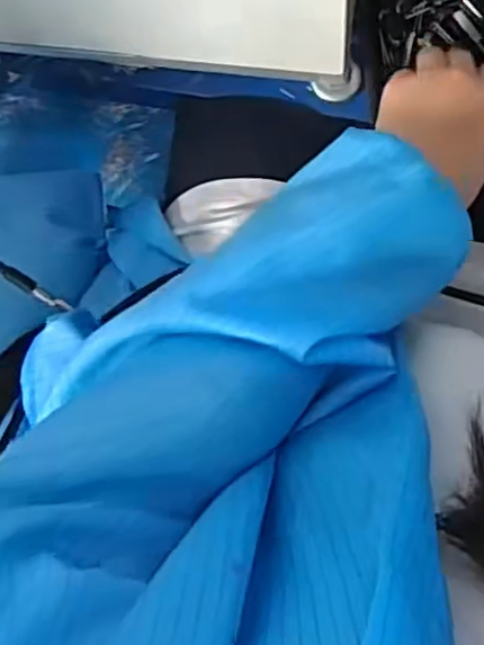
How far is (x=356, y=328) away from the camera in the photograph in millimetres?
315

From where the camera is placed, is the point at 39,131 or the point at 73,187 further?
the point at 39,131

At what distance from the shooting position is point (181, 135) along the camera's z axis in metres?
0.530

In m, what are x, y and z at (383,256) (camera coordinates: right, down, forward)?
(0.064, -0.031, 0.320)

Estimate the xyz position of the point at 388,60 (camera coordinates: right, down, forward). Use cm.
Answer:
(10.2, -18.3, 46.9)

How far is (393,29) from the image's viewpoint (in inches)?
17.94

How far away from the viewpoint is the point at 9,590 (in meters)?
0.235

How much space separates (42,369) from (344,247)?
17.7 centimetres

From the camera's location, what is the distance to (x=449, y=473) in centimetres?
29.2

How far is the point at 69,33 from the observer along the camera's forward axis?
38.9 centimetres

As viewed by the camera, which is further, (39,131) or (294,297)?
(39,131)

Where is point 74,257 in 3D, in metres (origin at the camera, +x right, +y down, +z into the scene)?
(-0.108, -0.047, 0.498)

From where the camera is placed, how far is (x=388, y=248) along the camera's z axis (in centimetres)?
32.1

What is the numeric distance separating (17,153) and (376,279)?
0.794 meters

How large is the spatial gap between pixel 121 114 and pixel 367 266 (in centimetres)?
71.0

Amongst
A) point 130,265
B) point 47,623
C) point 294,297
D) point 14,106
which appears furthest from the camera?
point 14,106

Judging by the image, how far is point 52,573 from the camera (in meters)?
0.239

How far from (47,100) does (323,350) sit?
0.780 metres

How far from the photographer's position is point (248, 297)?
0.302 m

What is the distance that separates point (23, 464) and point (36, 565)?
0.126 feet

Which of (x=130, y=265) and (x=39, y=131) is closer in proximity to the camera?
(x=130, y=265)

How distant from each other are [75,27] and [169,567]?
0.279m

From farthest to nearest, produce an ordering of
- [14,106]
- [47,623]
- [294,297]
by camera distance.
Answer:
[14,106] → [294,297] → [47,623]
